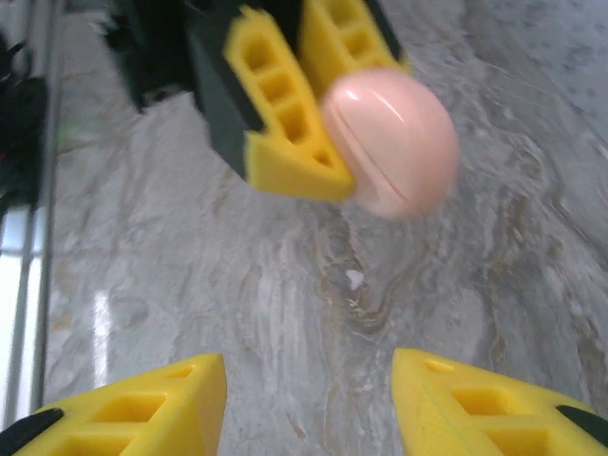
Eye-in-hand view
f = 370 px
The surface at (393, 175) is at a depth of 110mm.
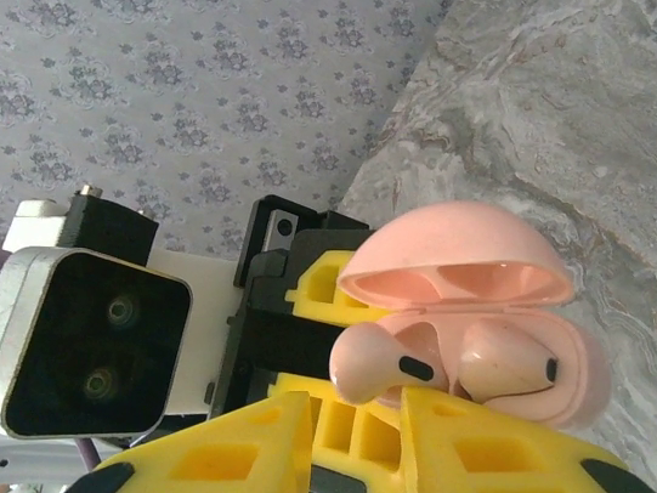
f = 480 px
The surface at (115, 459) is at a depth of 68mm.
